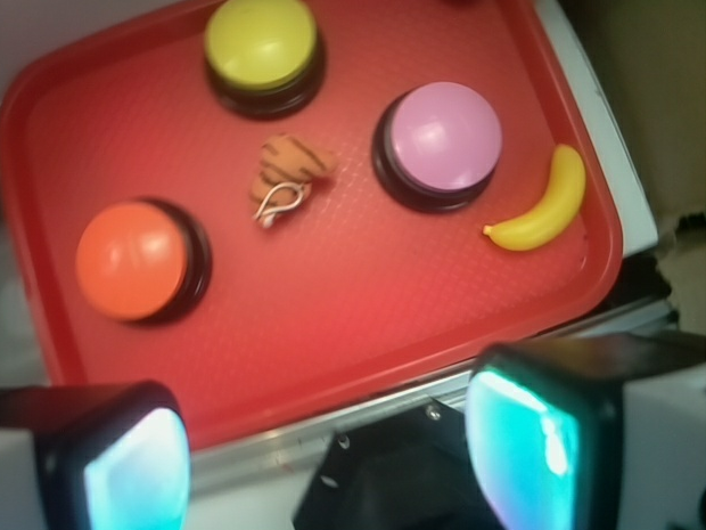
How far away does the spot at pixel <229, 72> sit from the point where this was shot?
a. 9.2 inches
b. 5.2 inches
a
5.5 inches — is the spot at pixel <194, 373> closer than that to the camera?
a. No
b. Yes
a
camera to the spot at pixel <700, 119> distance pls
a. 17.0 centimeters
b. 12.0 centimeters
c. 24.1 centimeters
c
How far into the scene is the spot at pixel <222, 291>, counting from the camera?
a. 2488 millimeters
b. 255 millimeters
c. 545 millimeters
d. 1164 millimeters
b
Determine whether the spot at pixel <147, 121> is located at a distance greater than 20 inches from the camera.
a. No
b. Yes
a
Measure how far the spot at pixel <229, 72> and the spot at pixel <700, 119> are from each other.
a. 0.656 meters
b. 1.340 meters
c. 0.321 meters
c
